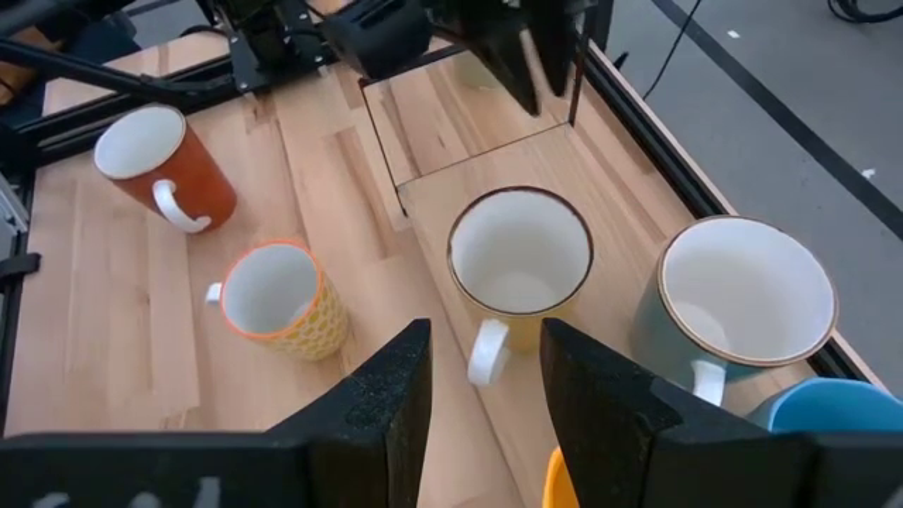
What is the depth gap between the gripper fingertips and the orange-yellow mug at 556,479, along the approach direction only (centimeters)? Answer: 9.6 cm
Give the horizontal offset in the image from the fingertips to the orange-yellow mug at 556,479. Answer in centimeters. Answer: right by 4.9 cm
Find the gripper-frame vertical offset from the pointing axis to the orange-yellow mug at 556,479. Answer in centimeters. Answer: down by 14.6 cm
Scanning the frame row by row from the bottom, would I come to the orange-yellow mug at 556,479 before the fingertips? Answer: yes
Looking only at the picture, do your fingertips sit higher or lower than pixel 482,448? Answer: higher
